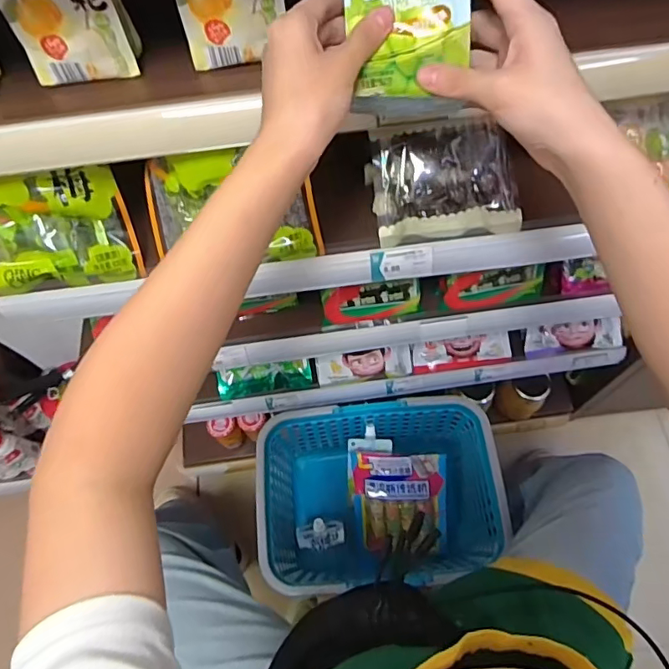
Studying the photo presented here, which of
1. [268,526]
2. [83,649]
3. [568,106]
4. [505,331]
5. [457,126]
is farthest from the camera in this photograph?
[505,331]

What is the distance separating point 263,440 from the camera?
0.853 metres

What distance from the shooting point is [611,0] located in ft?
2.047

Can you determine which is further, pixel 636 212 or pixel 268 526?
pixel 268 526

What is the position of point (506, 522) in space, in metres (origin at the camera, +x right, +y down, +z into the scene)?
(0.267, 0.291, 0.796)

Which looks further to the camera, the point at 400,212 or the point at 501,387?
the point at 501,387

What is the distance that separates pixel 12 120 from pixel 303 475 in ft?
2.566

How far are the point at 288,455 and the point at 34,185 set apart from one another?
0.650m

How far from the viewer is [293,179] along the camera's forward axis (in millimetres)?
325

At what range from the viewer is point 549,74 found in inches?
12.45

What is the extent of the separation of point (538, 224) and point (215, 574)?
23.95 inches

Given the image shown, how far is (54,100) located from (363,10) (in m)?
0.283

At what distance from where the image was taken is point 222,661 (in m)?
0.616

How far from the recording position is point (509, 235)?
562 mm

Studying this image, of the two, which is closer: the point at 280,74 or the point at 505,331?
the point at 280,74

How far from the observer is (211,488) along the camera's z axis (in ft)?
4.155

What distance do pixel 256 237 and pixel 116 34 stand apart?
240mm

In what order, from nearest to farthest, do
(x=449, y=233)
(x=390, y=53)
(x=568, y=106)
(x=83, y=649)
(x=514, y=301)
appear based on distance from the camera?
(x=83, y=649) → (x=568, y=106) → (x=390, y=53) → (x=449, y=233) → (x=514, y=301)

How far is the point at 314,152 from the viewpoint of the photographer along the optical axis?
32.5 cm

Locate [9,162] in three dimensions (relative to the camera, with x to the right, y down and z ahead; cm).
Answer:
(-28.0, -14.8, 44.2)

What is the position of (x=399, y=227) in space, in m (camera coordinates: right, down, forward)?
(0.069, -0.115, 0.550)

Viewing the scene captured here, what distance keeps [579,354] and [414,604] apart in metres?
0.565

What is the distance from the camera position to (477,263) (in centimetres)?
58.0
